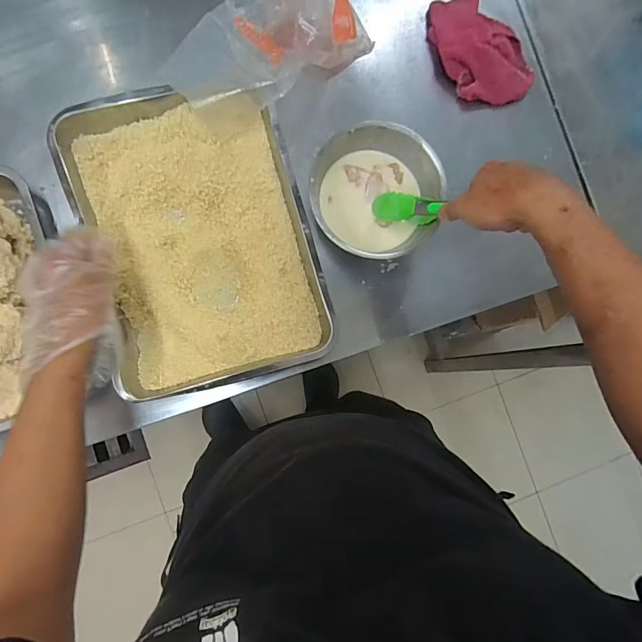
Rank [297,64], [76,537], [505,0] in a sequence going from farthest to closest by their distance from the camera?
1. [505,0]
2. [297,64]
3. [76,537]

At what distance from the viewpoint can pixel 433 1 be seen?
0.672 meters

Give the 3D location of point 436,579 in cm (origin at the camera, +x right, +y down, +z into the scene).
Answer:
(6.3, 14.2, 23.1)

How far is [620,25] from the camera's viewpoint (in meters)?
0.732

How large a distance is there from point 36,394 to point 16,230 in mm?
275

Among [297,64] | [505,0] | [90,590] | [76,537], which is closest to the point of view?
[76,537]

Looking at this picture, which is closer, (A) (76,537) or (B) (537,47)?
(A) (76,537)

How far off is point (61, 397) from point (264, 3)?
52.1 centimetres

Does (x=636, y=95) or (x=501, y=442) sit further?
(x=501, y=442)

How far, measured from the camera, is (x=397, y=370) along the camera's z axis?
63.31 inches

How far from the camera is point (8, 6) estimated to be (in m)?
0.593

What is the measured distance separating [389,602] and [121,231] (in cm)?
52.9

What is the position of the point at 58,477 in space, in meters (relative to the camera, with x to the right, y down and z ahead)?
(-0.231, 0.137, 0.355)

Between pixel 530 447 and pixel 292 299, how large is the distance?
4.262ft

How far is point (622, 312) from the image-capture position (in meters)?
0.330

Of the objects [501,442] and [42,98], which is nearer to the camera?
[42,98]

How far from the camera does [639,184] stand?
693 mm

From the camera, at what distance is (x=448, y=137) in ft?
2.167

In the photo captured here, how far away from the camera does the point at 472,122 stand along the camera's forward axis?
0.674m

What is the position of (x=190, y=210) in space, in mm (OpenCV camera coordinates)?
(-179, -149, 583)

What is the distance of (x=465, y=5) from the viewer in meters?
0.672

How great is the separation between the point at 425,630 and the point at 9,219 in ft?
2.055

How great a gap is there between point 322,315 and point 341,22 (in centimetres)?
39.7
